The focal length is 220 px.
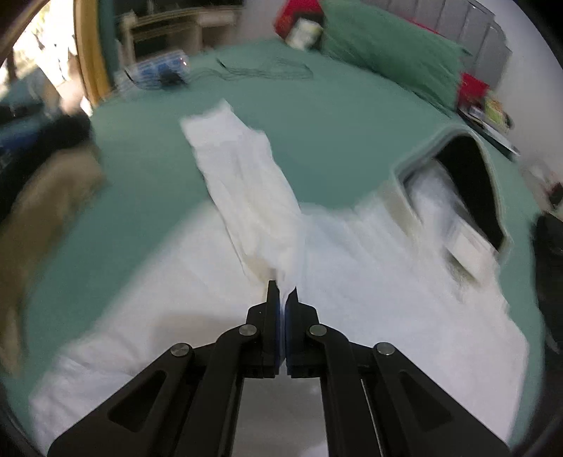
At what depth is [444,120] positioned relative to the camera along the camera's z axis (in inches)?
19.33

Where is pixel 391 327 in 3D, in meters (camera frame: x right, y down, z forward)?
(0.085, 0.072, 0.141)

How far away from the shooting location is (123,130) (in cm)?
27.3

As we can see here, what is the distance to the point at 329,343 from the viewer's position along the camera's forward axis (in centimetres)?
6.9

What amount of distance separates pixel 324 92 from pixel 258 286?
0.45m

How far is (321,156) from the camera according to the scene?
10.22 inches

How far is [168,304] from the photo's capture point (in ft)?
0.46

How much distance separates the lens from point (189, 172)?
0.744 ft

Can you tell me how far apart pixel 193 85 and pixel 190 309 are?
48.6 cm

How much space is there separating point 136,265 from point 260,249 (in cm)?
11.4

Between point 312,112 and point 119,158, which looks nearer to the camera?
point 119,158

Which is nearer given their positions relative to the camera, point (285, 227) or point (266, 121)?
point (285, 227)

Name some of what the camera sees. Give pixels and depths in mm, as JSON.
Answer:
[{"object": "green bed sheet", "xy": [334, 133], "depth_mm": 297}, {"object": "white hooded sweatshirt", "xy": [369, 267], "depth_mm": 166}]

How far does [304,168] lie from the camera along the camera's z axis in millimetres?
243

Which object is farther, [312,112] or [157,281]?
[312,112]

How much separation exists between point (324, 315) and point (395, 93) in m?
0.73

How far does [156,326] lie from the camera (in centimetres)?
12.9

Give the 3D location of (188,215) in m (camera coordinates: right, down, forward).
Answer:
(-0.087, -0.018, 0.193)
